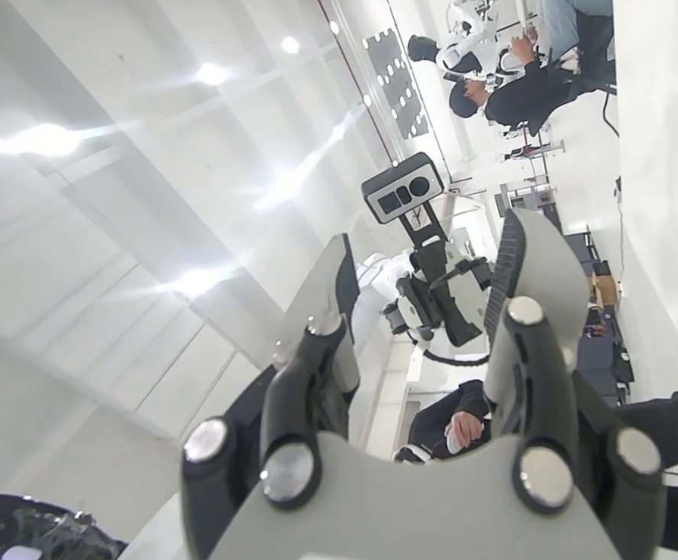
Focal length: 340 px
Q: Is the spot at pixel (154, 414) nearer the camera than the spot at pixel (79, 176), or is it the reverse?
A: The spot at pixel (79, 176)
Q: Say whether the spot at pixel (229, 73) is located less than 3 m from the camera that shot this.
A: Nope
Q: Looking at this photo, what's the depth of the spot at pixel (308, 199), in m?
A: 6.17 m
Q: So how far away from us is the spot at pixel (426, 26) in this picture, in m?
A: 5.57 m
